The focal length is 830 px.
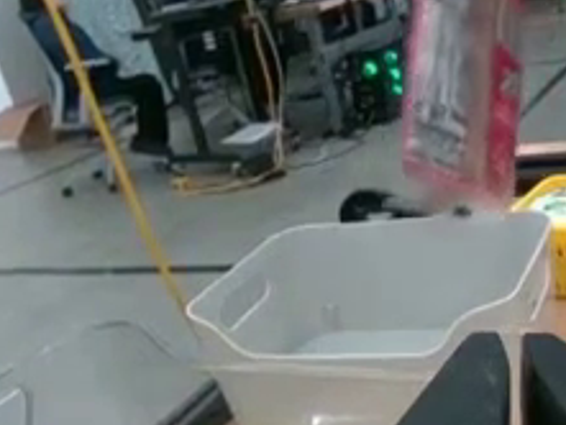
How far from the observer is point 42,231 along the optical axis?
4.296 meters

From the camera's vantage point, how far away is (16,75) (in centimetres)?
605.9

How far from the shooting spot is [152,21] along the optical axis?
14.451 feet

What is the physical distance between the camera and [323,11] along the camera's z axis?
4.676 metres

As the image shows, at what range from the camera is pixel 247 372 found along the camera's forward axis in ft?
1.514

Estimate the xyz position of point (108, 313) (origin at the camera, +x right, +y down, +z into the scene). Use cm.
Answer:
(-59.5, 35.8, 308.2)

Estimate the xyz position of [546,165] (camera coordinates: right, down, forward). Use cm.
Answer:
(26.1, -4.7, 79.1)

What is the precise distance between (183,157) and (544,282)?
4247mm

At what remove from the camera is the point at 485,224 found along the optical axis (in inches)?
19.66

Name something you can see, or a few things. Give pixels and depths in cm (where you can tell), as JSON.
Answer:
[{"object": "red food packet", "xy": [462, 29]}, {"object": "grey bin", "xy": [370, 323], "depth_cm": 55.9}]

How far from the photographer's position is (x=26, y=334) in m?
3.095

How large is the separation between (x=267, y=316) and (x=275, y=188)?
11.520ft

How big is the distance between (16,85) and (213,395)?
19.413ft

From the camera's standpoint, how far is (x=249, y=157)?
4374 millimetres
